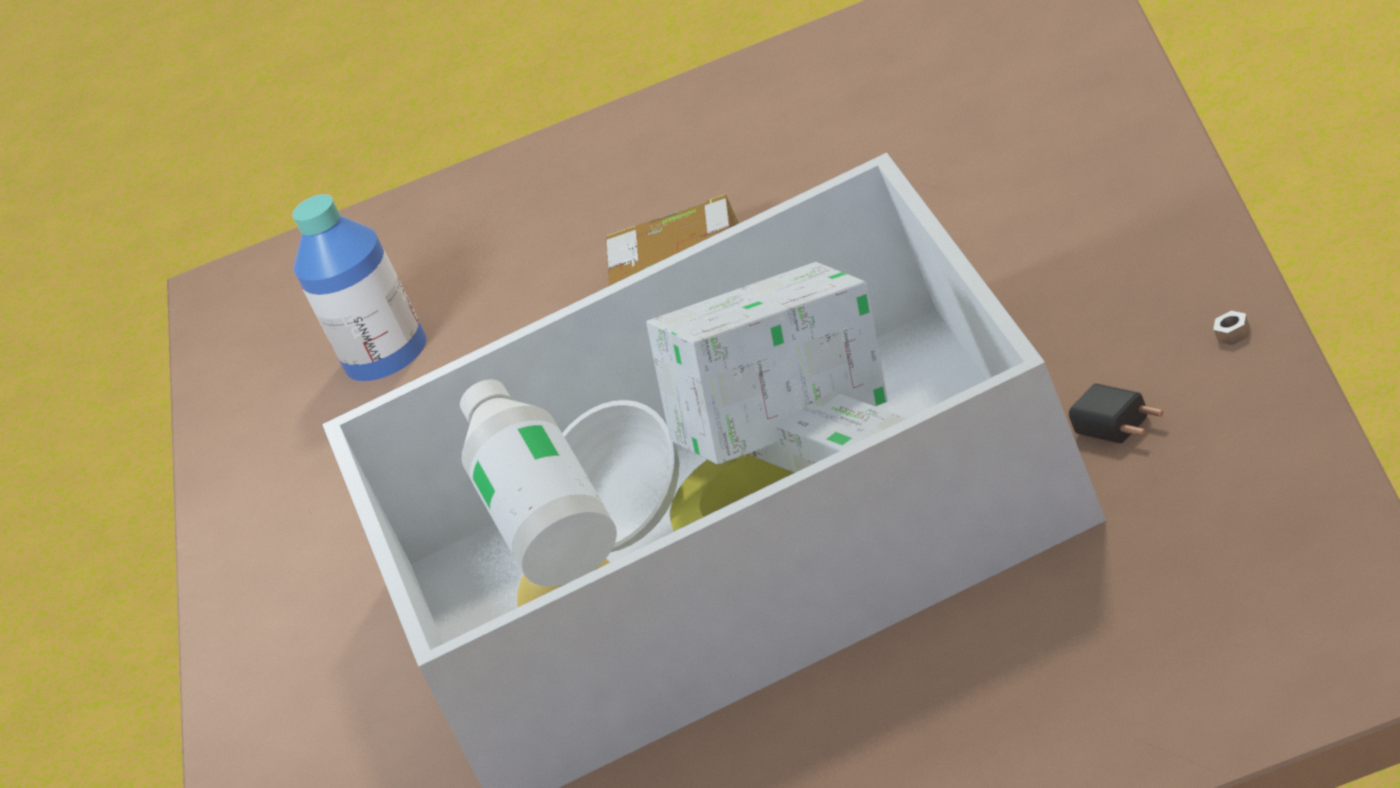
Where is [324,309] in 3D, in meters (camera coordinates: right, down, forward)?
(-0.262, -0.059, 2.755)

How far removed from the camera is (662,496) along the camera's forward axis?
7.928 feet

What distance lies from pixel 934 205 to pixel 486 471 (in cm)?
46.9

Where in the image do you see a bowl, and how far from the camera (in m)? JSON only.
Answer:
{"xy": [627, 464], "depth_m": 2.477}

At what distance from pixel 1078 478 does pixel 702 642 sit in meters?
0.241

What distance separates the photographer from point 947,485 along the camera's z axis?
230.2 cm

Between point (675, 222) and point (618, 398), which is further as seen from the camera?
point (675, 222)

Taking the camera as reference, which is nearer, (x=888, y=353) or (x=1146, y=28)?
(x=888, y=353)

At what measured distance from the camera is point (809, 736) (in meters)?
2.279

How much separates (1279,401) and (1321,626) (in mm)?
221

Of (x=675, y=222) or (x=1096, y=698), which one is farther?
(x=675, y=222)

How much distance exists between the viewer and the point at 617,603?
2278 millimetres

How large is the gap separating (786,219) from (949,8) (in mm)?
443

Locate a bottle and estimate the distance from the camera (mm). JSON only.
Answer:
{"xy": [534, 487], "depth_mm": 2348}

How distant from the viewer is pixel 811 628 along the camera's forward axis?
2.322 meters

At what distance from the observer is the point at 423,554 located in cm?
257.0

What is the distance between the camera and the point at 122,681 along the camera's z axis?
3.974m

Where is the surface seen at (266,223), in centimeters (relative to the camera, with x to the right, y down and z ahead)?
(-51.0, -20.1, 465.5)

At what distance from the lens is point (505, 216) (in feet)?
9.529
